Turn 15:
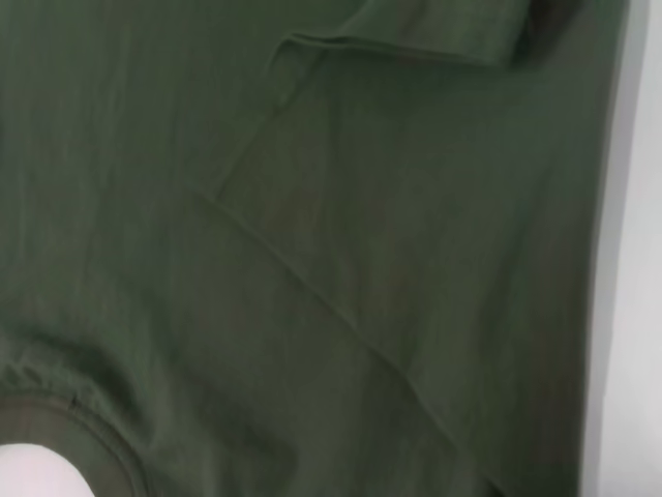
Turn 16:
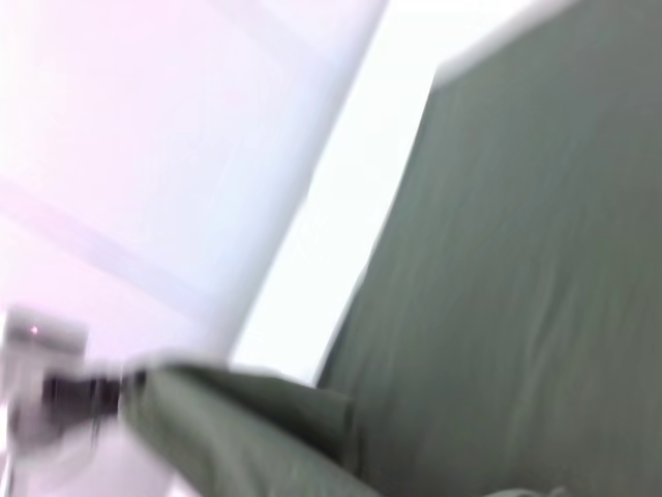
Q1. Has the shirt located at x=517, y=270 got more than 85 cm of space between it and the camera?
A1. no

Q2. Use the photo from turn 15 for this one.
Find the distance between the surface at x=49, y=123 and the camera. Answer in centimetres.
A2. 37.0 cm

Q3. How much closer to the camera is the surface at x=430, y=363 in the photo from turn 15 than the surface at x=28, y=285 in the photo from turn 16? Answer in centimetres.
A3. 60.6 cm

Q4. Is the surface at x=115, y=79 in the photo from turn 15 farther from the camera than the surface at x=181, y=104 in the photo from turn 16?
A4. no

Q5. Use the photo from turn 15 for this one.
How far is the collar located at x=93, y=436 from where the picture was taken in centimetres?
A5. 29.9 cm

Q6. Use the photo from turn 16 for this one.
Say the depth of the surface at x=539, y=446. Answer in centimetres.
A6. 36.0 cm

